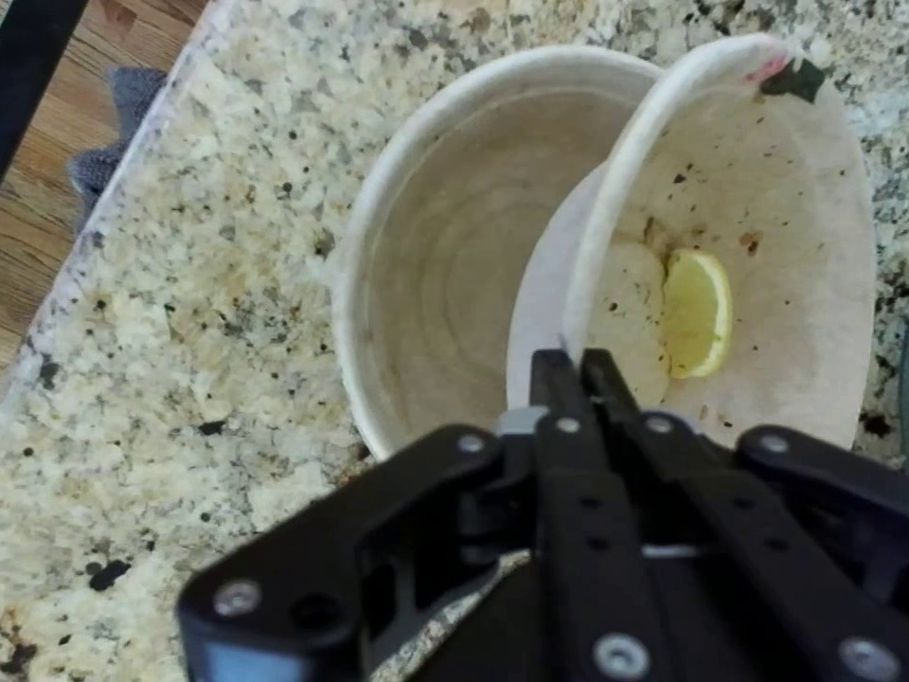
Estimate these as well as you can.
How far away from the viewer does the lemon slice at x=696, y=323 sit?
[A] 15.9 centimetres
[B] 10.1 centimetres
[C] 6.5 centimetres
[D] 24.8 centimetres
[D]

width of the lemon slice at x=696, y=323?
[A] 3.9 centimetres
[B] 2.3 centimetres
[B]

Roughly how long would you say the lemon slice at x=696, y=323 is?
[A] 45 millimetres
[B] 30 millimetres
[A]

